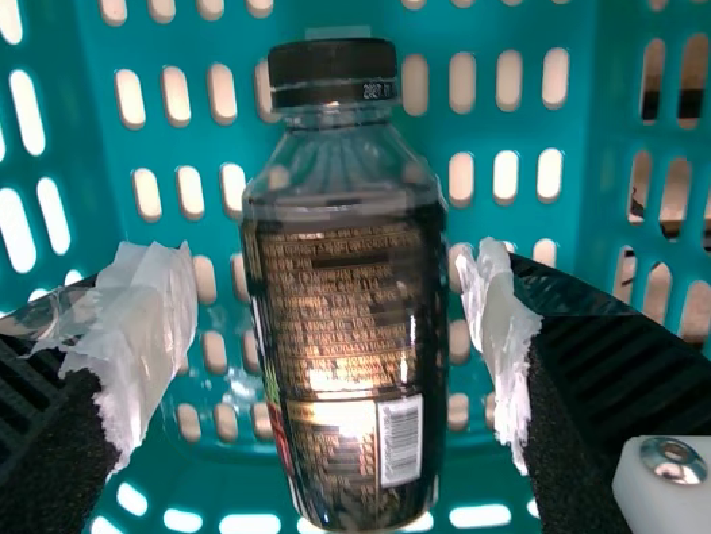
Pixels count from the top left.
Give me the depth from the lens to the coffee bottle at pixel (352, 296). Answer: Its depth is about 15 cm.
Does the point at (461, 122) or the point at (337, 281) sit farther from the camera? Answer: Looks like the point at (461, 122).
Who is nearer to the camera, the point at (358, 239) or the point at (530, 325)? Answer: I'd say the point at (530, 325).
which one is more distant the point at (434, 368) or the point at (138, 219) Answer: The point at (138, 219) is further.
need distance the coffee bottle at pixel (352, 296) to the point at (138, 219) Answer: ~11 cm
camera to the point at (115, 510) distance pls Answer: Depth: 22 cm.
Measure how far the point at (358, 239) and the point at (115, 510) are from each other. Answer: My estimate is 16 cm.
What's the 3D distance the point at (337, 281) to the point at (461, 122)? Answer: Around 9 cm.
